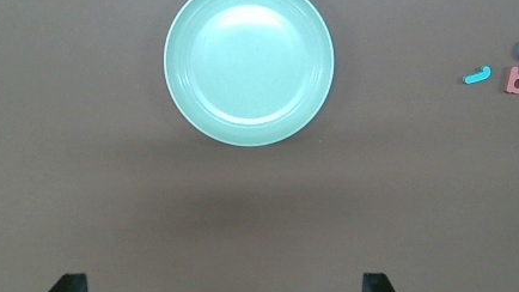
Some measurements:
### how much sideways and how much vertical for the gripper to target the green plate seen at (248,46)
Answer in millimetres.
To center the green plate seen at (248,46) on the tool axis, the gripper moves 0 mm right and 102 mm up.

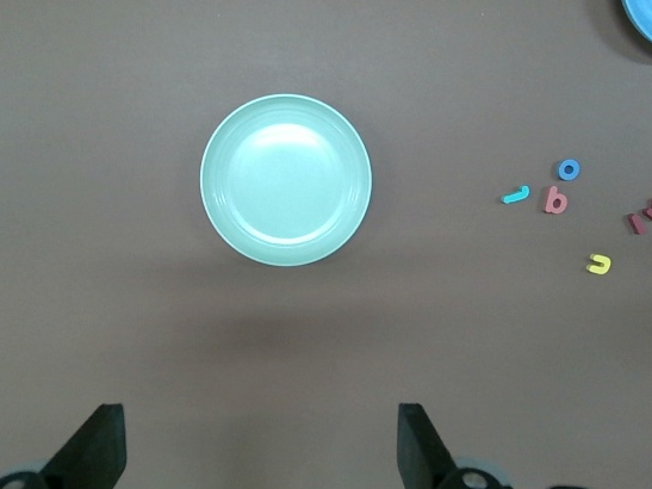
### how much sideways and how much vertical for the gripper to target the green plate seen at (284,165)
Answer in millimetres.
To center the green plate seen at (284,165) on the tool axis, the gripper moves 0 mm right and 116 mm up.

